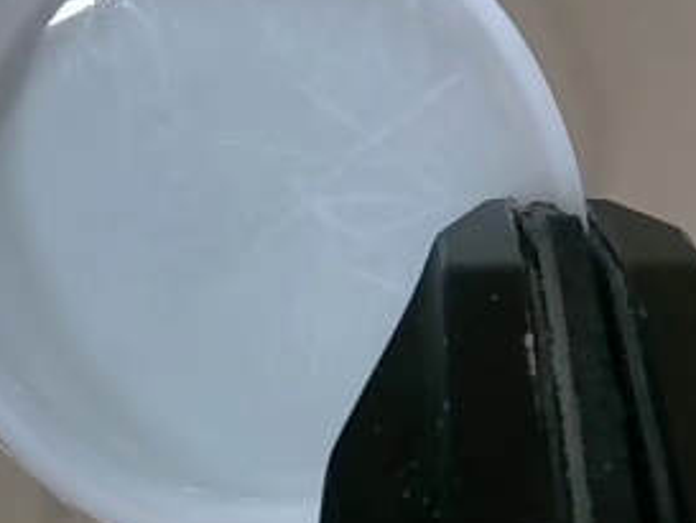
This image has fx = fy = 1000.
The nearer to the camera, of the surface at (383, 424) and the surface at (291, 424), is the surface at (383, 424).
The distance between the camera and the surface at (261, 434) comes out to 4.6 in.
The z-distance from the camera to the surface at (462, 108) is 4.2 in.
